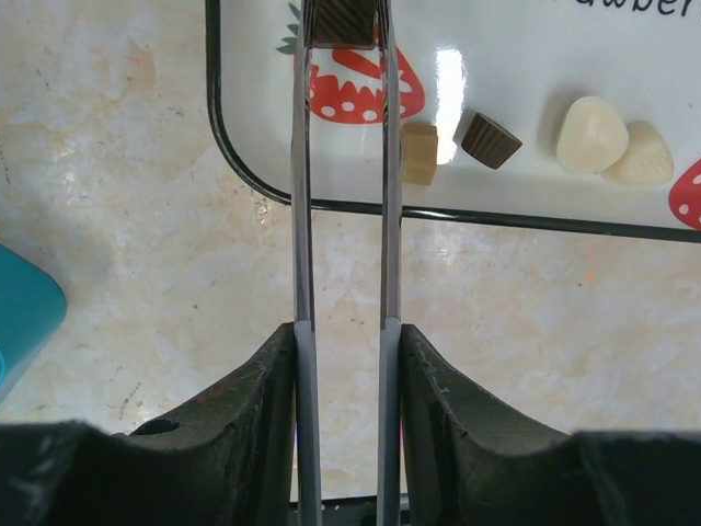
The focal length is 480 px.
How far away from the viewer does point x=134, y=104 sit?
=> 21.7 centimetres
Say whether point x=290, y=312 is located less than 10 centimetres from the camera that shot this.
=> No
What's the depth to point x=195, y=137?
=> 22.4 centimetres
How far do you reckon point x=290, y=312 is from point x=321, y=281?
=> 2.6 centimetres
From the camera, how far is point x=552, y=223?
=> 22.6 centimetres
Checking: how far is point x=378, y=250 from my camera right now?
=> 24.9 centimetres
